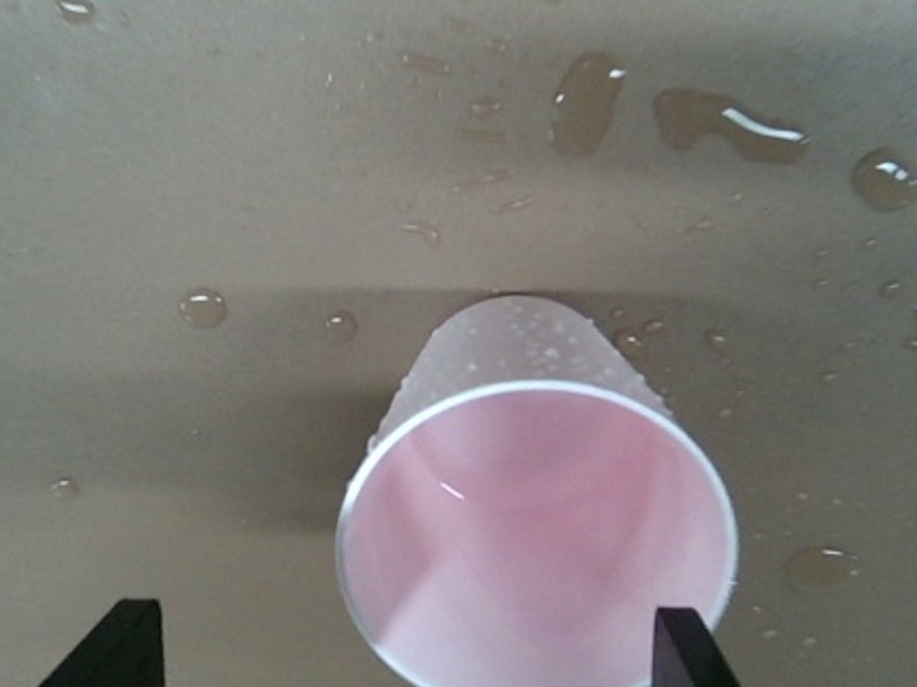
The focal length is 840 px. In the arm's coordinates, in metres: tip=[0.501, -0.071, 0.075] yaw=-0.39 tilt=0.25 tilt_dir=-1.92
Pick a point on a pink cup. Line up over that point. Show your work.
Pink cup: at (452, 576)
Going straight down, the gripper lands at: (415, 567)
Gap right in the picture ≈ 0.008 m
Gap up in the picture ≈ -0.010 m
Picture right, in the arm's axes = (cos(yaw), sin(yaw)) = (cos(-0.39), sin(-0.39)) = (0.925, -0.380)
Picture up, in the arm's axes = (-sin(yaw), cos(yaw)) = (0.380, 0.925)
Move = gap right × picture right + gap up × picture up = 0.008 × (0.925, -0.380) + (-0.010) × (0.380, 0.925) = (0.004, -0.012) m
Goal = tip + move = (0.501, -0.071) + (0.004, -0.012) = (0.505, -0.083) m
Distance to move = √(0.004² + (-0.012)²) = 0.013 m
Already lined up (within 0.02 m)? 0.013 < 0.02, so yes
